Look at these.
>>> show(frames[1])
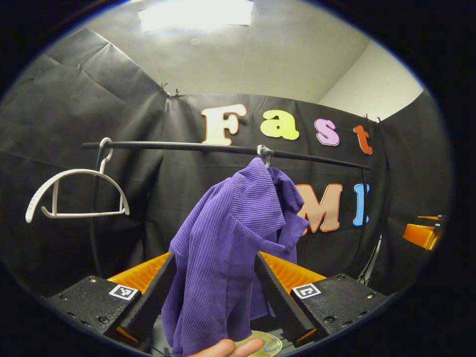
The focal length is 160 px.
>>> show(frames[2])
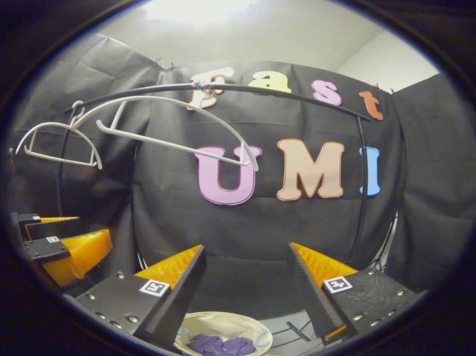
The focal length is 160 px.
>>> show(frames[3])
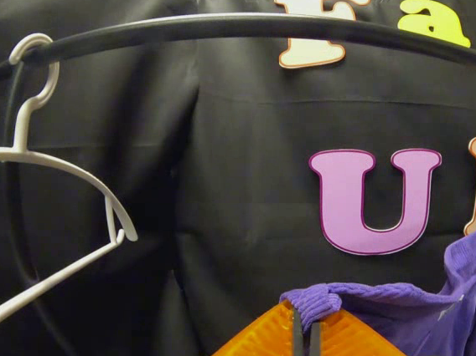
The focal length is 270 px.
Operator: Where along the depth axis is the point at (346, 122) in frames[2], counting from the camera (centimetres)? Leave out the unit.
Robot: 66.2
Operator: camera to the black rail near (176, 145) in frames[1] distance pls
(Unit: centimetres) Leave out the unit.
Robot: 29.5
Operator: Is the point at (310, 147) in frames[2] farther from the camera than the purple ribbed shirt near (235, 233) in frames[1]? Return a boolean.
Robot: True
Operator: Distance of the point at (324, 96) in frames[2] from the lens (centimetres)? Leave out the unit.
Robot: 69.7
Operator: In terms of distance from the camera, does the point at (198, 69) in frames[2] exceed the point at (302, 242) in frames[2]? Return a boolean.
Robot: True
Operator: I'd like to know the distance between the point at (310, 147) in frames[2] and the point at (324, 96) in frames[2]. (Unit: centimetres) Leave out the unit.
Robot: 41.7
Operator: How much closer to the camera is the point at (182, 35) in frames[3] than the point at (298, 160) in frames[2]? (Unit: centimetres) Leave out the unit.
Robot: 52.4
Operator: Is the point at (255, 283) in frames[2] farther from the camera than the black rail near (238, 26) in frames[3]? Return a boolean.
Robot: True
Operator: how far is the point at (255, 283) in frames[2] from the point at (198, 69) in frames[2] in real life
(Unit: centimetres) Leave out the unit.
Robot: 146.3
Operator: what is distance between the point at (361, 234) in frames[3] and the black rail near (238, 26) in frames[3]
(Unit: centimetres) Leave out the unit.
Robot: 55.7
